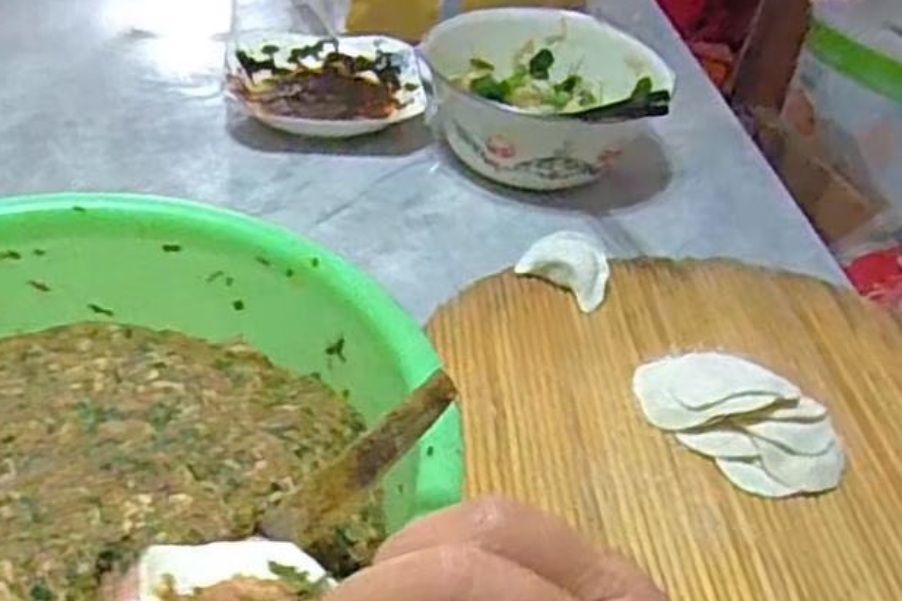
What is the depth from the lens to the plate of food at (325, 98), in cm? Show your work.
Edges: (225, 84), (425, 89)
Real size across the line of sight: about 17.8 cm
Size in the image = sqrt((425 - 225)^2 + (89 - 84)^2) = 200 px
Focal length: about 920 px
Distance from the camera = focal length * real size / size in the image = 920 * 17.8 / 200 = 81.9 cm
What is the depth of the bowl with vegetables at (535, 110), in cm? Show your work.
Edges: (431, 99), (671, 99)
Real size across the line of sight: about 20.0 cm
Size in the image = 671 - 431 = 240 px
Distance from the camera = focal length * real size / size in the image = 920 * 20.0 / 240 = 76.7 cm
